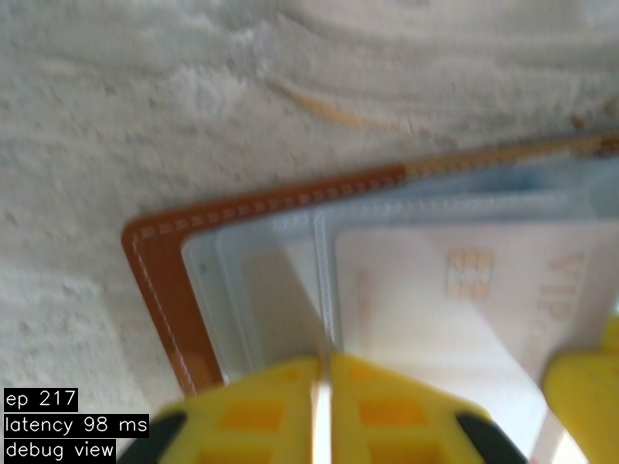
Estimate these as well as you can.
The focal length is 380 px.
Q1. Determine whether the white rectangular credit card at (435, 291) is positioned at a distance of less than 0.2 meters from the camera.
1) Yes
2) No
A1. 1

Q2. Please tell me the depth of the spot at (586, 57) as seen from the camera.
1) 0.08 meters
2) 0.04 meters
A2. 1

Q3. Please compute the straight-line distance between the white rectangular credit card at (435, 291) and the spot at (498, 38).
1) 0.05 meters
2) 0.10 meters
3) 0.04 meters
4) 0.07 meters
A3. 1

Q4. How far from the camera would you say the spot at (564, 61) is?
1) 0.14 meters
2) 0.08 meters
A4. 2

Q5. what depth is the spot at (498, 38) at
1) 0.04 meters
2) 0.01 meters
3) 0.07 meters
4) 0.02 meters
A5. 3

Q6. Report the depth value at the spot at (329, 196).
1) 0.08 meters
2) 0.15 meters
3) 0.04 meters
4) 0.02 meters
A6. 1

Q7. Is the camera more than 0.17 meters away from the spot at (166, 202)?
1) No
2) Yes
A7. 1

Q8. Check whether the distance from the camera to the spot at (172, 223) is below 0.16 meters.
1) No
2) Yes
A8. 2

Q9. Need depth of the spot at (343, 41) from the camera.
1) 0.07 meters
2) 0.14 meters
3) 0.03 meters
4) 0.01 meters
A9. 1

